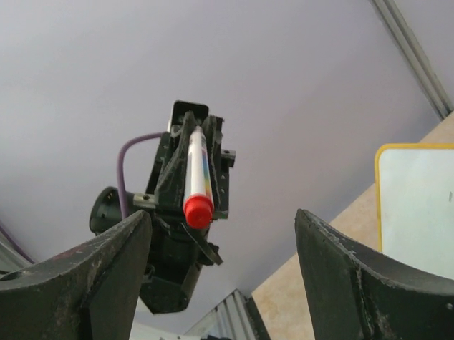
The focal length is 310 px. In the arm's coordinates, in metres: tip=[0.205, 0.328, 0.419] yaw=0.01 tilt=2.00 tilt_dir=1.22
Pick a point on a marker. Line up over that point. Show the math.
Marker: at (197, 195)
Where the gripper would land: (223, 216)
Offset right in the picture ≈ 0.007 m (measured parallel to the ground, though from here the point appears left of the landing spot)
Offset up in the picture ≈ -0.031 m (measured parallel to the ground, though from here the point appears above the landing spot)
Picture right, in the arm's axes = (cos(yaw), sin(yaw)) = (cos(0.01), sin(0.01)) = (1.000, 0.010)
Picture up, in the arm's axes = (-sin(yaw), cos(yaw)) = (-0.010, 1.000)
Move = offset right × picture right + offset up × picture up = 0.007 × (1.000, 0.010) + (-0.031) × (-0.010, 1.000) = (0.007, -0.031) m
Goal = tip + move = (0.205, 0.328) + (0.007, -0.031) = (0.212, 0.297) m
Length of the move = √(0.007² + (-0.031)²) = 0.032 m
Lined up already (within 0.02 m)? 0.032 ≥ 0.02, so no
